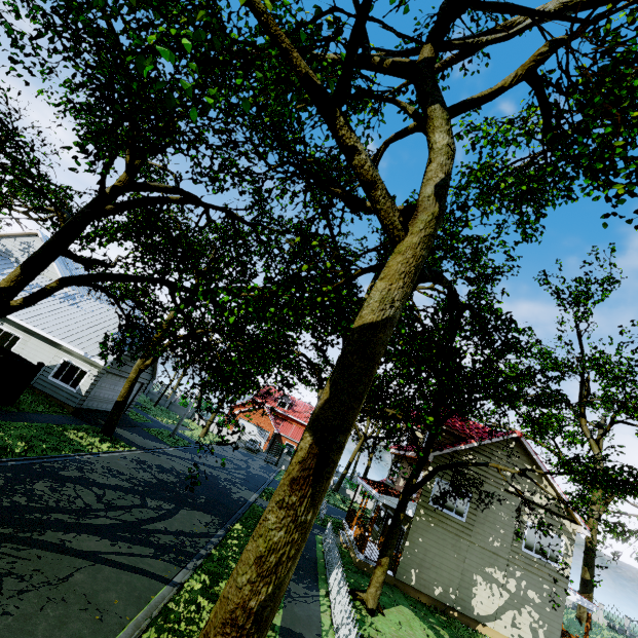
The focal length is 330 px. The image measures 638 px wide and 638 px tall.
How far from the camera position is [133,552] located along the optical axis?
918 cm

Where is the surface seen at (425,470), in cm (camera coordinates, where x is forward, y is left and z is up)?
(1814, -591, -832)

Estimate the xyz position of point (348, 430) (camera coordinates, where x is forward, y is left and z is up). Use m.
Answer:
(4.23, -0.39, -1.44)

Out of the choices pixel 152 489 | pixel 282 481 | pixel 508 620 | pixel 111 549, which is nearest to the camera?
pixel 282 481

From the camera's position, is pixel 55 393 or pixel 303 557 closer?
pixel 303 557

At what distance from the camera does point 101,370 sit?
65.7 ft

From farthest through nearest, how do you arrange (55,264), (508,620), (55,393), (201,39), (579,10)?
(55,264), (55,393), (508,620), (579,10), (201,39)

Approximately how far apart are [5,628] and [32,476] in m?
6.49

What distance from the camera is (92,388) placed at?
65.8 ft

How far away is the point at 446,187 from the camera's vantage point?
5942 mm

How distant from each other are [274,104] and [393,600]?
1986 centimetres

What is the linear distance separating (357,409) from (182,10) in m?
8.88

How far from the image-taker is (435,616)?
1475 cm

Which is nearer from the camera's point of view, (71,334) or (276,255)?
(276,255)

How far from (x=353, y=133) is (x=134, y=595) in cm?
1092

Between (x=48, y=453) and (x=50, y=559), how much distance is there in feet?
22.1

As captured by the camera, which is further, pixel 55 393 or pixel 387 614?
pixel 55 393

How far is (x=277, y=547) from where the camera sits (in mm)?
3748

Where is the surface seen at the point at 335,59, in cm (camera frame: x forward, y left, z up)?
(1030, -53, 821)

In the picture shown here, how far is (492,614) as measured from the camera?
15.8 metres

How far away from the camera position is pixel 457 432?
1881 centimetres

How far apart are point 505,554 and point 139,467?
61.6 ft

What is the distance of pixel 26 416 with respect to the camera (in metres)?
15.2
